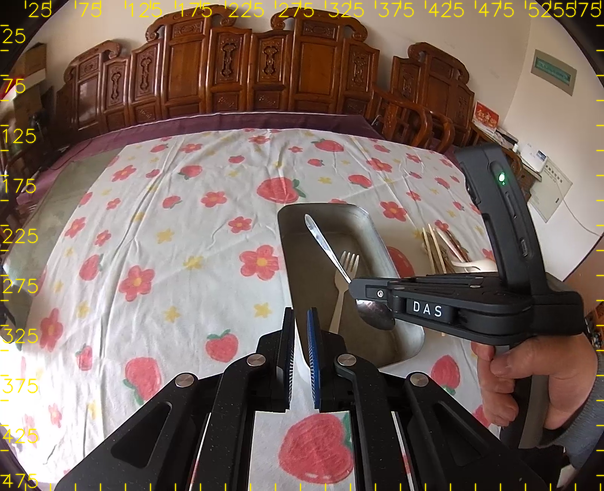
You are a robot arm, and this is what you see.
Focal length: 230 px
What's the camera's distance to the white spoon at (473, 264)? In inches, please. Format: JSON {"answer_in": 12.8}
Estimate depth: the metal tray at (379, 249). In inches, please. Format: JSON {"answer_in": 10.6}
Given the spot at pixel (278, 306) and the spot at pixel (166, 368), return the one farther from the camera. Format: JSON {"answer": "spot at pixel (278, 306)"}
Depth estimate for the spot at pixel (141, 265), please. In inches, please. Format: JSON {"answer_in": 10.3}
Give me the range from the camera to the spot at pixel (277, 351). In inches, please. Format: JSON {"answer_in": 3.5}
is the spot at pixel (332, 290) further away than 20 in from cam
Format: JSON {"answer": false}
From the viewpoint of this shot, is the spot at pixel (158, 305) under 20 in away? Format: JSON {"answer": true}
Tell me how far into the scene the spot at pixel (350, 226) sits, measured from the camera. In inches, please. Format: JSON {"answer_in": 12.8}
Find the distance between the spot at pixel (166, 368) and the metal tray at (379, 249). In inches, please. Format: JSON {"answer_in": 10.9}
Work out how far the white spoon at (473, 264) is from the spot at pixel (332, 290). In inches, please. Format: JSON {"answer_in": 10.6}
